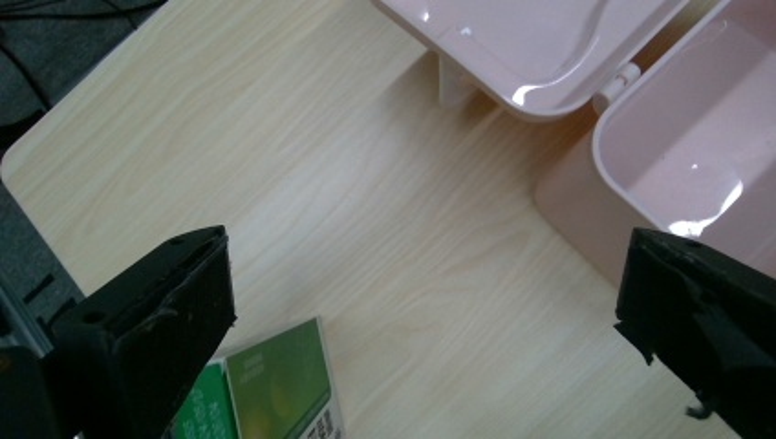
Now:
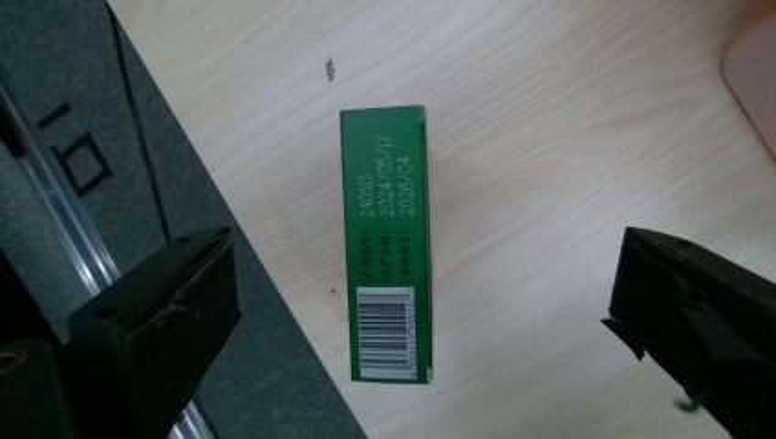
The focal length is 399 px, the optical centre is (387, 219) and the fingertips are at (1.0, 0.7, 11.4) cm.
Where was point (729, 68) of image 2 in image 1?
[541, 205]
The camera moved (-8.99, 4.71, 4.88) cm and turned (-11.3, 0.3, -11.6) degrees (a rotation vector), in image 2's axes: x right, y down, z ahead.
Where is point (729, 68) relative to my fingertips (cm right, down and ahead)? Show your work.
In image 1: (541, 205)
Lens distortion: small
With the camera's turn undone = (541, 205) rotated by (11.3, -0.3, 11.6) degrees = (549, 157)
Parallax in x = 549 - 729 = -180 px
Pixels from centre = 549 - 387 = 162 px
Depth = (focal length * move right - pixels from centre * move ahead) / parallax = (399 * (-8.99) - 162 * 4.88) / (-180) = (-3587.01 - 790.56) / (-180) = -4377.57 / (-180) = 24.3 cm
Right of the camera ~ 21.1 cm
Down from the camera ~ -9.3 cm
From the fingertips = (right, down, depth) - fingertips = (21.1, -9.3, 24.3) - (1.0, 0.7, 11.4) = (20.1, -10.0, 12.9) cm
Is that point where the fingertips would close? no
